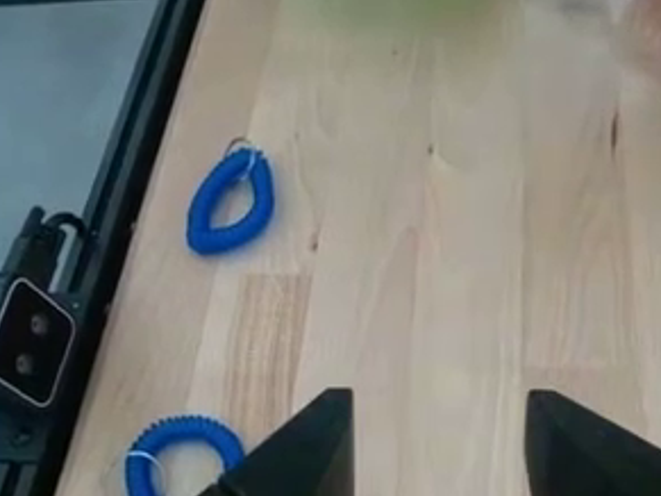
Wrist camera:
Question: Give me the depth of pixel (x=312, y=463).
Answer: 3.1in

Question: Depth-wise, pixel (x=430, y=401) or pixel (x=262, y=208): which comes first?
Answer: pixel (x=430, y=401)

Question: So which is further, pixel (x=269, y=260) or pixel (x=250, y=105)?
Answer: pixel (x=250, y=105)

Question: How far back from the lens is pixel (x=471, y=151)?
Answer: 14.1in

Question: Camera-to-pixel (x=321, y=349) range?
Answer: 12.4in

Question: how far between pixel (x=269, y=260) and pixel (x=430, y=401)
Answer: 4.1in

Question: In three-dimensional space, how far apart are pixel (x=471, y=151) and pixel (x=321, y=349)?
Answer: 4.8in

